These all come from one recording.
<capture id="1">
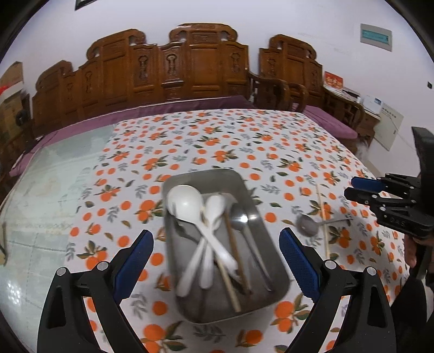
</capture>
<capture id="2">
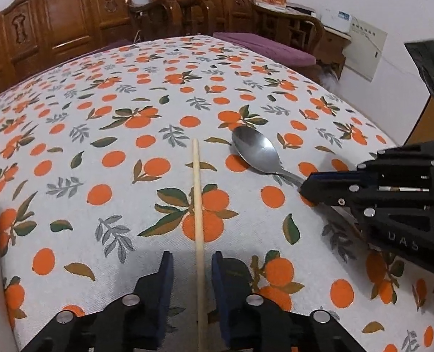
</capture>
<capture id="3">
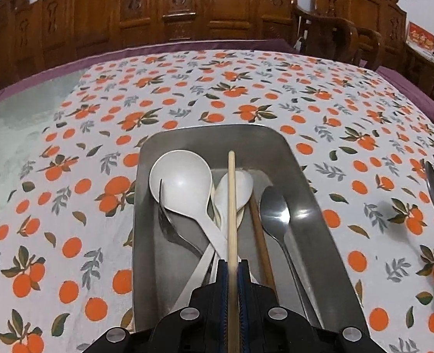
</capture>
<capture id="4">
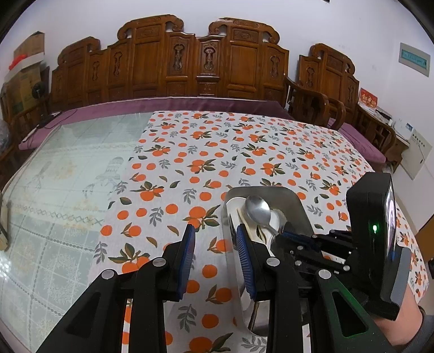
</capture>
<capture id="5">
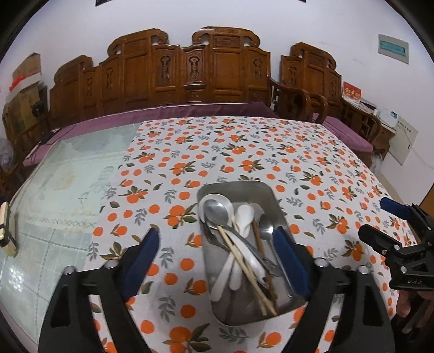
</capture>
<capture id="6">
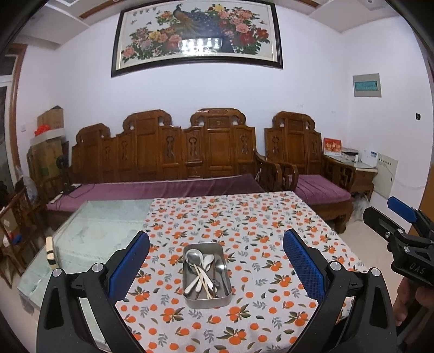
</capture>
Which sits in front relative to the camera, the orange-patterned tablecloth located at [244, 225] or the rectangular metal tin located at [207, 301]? The rectangular metal tin.
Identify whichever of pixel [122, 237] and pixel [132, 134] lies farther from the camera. Pixel [132, 134].
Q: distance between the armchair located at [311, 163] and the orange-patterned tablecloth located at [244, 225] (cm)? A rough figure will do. 136 centimetres.
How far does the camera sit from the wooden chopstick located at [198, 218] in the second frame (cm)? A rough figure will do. 15 centimetres.
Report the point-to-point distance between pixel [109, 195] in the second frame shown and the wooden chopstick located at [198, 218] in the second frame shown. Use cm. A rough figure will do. 7 centimetres.
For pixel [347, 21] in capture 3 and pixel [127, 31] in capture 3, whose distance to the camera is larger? Pixel [127, 31] in capture 3.
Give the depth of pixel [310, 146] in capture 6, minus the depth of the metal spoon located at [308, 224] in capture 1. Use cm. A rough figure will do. 133 centimetres.
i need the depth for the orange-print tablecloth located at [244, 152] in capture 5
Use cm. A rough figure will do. 44 centimetres.
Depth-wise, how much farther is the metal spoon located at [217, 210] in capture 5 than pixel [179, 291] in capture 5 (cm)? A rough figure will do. 8 centimetres.
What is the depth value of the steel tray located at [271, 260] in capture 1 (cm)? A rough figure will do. 19 centimetres.
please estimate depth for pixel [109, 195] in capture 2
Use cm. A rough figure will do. 15 centimetres.
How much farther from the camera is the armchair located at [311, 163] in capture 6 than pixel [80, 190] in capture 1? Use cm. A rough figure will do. 130 centimetres.
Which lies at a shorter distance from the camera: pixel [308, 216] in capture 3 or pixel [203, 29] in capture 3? Pixel [308, 216] in capture 3.
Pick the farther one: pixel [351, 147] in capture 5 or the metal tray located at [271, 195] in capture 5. Pixel [351, 147] in capture 5.
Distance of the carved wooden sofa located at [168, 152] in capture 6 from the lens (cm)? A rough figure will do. 151 centimetres.
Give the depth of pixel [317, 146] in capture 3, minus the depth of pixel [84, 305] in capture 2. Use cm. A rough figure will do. 19 centimetres.
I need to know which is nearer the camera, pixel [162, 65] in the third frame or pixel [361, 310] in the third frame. Pixel [361, 310] in the third frame.
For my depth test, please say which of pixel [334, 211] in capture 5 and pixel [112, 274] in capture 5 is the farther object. Pixel [334, 211] in capture 5.
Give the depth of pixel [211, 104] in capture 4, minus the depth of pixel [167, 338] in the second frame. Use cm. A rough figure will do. 92 centimetres.
